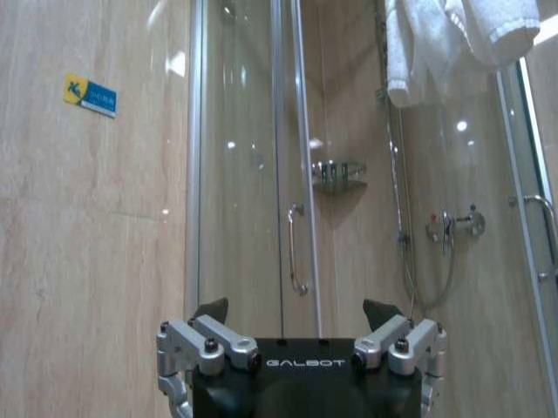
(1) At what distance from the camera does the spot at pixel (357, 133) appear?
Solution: 149.2 cm
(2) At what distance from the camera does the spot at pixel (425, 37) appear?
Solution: 58.1 cm
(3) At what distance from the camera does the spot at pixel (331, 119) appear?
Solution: 162.3 cm
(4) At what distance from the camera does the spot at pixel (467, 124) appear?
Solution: 115.0 cm
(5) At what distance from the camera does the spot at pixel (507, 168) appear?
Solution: 104.2 cm
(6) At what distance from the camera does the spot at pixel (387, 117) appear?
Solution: 138.7 cm
